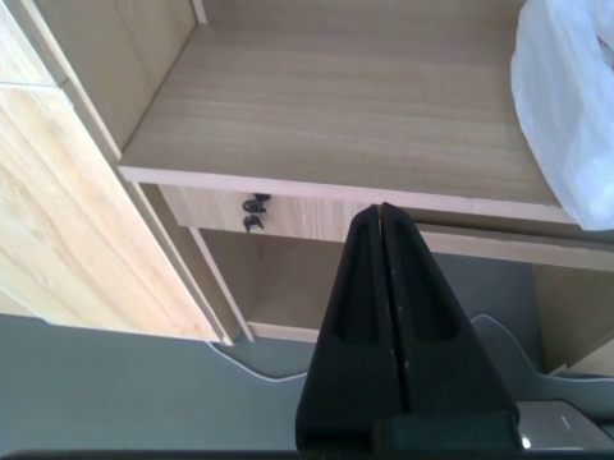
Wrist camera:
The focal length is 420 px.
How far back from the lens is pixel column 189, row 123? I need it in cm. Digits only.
54.9

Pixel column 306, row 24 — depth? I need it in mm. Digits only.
688

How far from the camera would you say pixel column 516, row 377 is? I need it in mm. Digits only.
1004

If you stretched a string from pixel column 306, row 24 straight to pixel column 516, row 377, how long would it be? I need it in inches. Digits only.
36.7

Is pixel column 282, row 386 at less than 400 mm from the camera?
No.

